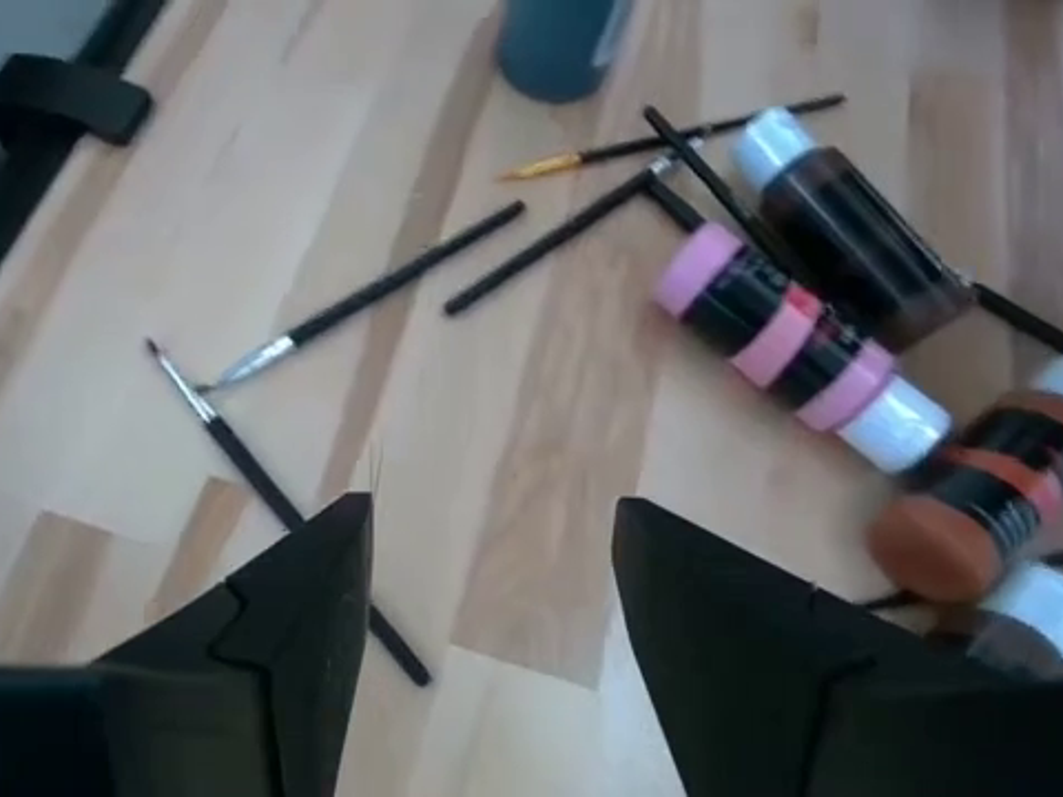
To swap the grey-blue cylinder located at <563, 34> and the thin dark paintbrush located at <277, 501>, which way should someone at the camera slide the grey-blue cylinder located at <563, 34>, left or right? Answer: Left
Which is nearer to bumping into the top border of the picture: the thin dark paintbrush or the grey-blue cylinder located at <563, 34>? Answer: The grey-blue cylinder
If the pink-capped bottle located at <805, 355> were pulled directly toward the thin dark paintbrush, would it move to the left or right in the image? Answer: Left
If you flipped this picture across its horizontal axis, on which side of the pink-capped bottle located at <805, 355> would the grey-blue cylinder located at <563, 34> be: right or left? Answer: Left
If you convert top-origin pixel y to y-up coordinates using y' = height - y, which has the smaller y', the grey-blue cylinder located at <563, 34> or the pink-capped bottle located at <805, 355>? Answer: The pink-capped bottle
